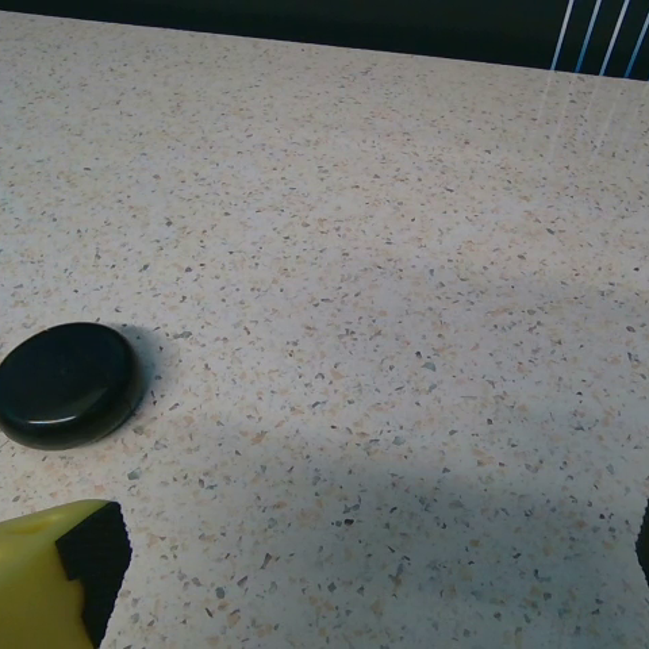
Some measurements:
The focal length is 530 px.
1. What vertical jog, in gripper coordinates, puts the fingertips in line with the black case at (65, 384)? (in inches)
Move the gripper 0.9in down.
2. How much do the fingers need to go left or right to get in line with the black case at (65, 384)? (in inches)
Best guess: 4.2in to the left.
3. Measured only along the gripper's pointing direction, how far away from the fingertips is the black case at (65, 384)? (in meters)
That'd be 0.084m.
